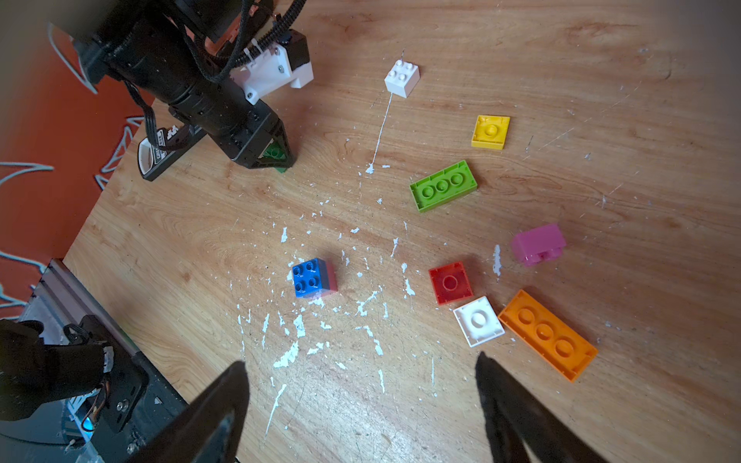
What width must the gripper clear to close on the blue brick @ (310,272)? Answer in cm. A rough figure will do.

About 4 cm.

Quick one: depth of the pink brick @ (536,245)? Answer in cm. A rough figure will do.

About 22 cm.

